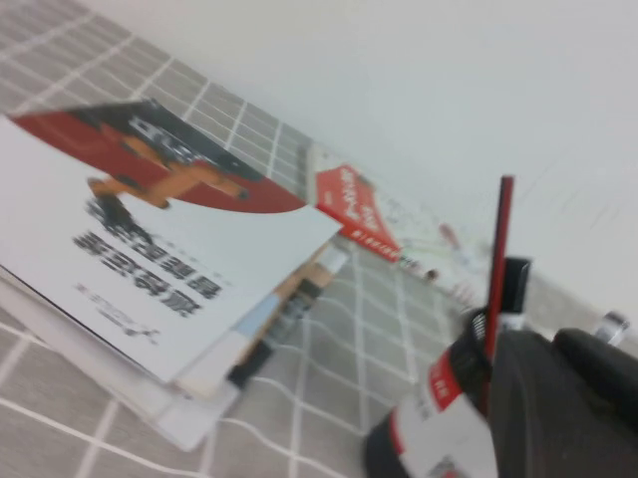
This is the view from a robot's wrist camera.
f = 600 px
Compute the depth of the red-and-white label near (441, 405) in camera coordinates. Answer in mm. 304 mm
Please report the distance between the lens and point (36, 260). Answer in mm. 300 mm
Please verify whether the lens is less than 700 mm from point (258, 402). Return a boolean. True
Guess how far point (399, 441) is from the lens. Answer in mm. 321 mm
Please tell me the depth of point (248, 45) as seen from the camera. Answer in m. 0.725 m
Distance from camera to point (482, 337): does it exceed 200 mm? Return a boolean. True
